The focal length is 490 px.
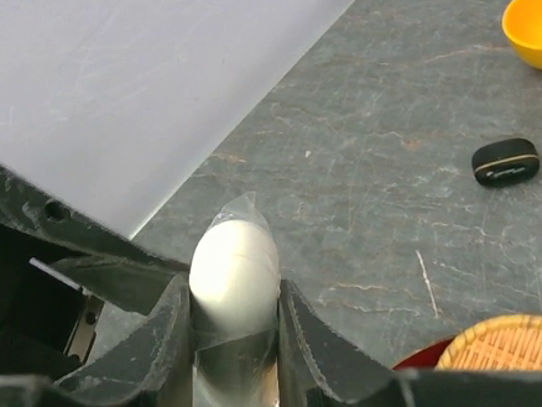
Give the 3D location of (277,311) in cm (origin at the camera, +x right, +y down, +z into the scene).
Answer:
(0.2, 2.8, 12.4)

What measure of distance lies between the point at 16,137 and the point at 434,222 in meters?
0.506

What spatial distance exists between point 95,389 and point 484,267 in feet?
1.324

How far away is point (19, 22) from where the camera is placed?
1.818ft

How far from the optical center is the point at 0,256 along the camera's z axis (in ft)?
0.551

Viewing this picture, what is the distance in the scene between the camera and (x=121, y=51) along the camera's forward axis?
2.100 ft

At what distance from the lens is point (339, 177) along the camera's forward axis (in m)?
0.552

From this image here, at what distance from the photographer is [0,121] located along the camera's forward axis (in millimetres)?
581

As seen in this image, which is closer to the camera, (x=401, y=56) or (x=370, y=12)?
(x=401, y=56)

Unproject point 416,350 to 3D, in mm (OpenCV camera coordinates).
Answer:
(119, 121, 399)

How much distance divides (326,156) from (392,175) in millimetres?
93

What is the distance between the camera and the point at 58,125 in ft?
2.051

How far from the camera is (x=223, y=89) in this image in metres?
0.758

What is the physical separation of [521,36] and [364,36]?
0.777 feet

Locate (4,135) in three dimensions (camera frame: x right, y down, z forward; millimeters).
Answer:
(-334, -86, 590)

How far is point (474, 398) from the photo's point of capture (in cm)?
3.3

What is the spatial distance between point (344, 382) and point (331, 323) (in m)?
0.388

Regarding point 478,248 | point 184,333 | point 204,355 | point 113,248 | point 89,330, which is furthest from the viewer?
point 478,248

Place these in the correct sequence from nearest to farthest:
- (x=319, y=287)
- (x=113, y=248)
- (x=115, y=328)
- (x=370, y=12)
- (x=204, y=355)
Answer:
1. (x=204, y=355)
2. (x=113, y=248)
3. (x=319, y=287)
4. (x=115, y=328)
5. (x=370, y=12)

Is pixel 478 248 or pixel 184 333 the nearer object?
pixel 184 333

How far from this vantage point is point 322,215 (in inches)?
20.88

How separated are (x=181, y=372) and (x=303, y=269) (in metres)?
0.413

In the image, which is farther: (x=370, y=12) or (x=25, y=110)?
(x=370, y=12)
